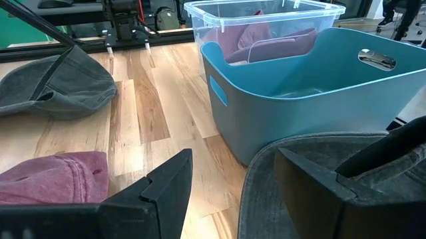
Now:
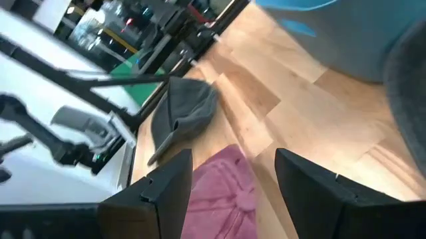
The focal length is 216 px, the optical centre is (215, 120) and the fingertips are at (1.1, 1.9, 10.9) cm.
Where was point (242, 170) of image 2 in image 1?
[97, 184]
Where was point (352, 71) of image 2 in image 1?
[233, 147]
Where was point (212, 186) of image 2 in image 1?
[51, 186]
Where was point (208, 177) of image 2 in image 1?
[52, 174]
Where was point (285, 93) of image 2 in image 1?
[177, 132]
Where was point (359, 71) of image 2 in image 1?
[238, 150]
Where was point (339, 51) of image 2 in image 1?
[235, 128]
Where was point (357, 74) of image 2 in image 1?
[235, 151]
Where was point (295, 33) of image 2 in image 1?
[212, 93]
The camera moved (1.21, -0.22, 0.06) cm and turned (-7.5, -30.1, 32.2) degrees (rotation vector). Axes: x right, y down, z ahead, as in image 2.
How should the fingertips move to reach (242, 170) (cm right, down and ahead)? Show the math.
Same point in image 1: (97, 184)
Lens distortion: small
Without the rotation = (97, 184) rotated by (7.5, 30.1, -32.2) degrees = (254, 168)
Parallax in x = 254 - 242 = 12 px
Pixels from centre = 254 - 215 = 39 px
Depth = (focal length · move right - pixels from centre · move ahead) / parallax = (216 · 1.21 - 39 · 0.06) / 12 = (261.36 - 2.34) / 12 = 259.02 / 12 = 21.6 cm
Right of the camera = (x - centre x) · depth / focal length = (242 - 215) · 21.6 / 216 = 2.7 cm
Down from the camera = (y - centre y) · depth / focal length = (170 - 120) · 21.6 / 216 = 5.0 cm
From the fingertips = (right, down, depth) - fingertips = (2.7, 5.0, 21.6) - (1.1, 1.9, 10.9) = (1.6, 3.1, 10.7) cm
Between the fingers? no
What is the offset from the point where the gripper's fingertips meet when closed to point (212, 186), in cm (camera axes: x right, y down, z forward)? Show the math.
Same point in image 1: (51, 186)
Lens distortion: small
Without the rotation = (51, 186) rotated by (7.5, 30.1, -32.2) degrees = (225, 182)
Parallax in x = 225 - 212 = 13 px
Pixels from centre = 225 - 215 = 10 px
Depth = (focal length · move right - pixels from centre · move ahead) / parallax = (216 · 1.21 - 10 · 0.06) / 13 = (261.36 - 0.6) / 13 = 260.76 / 13 = 20.1 cm
Right of the camera = (x - centre x) · depth / focal length = (212 - 215) · 20.1 / 216 = -0.3 cm
Down from the camera = (y - centre y) · depth / focal length = (186 - 120) · 20.1 / 216 = 6.1 cm
From the fingertips = (right, down, depth) - fingertips = (-0.3, 6.1, 20.1) - (1.1, 1.9, 10.9) = (-1.4, 4.2, 9.2) cm
Between the fingers? no
